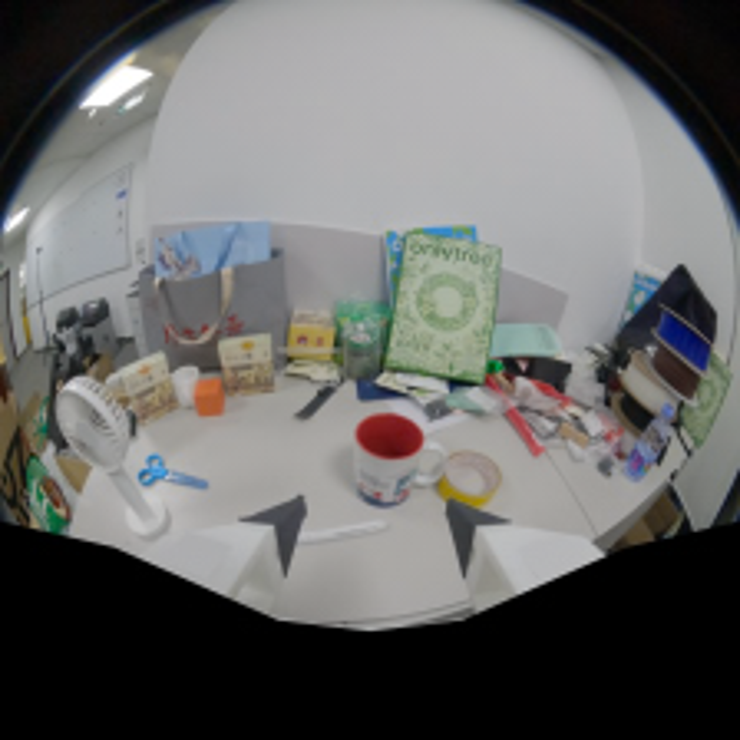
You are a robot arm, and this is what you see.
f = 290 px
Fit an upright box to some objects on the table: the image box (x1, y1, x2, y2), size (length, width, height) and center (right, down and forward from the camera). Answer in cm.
1. white mug: [353, 413, 446, 505]; [10.9, 8.4, 9.7]; [3.4, 11.7, 34.8] cm

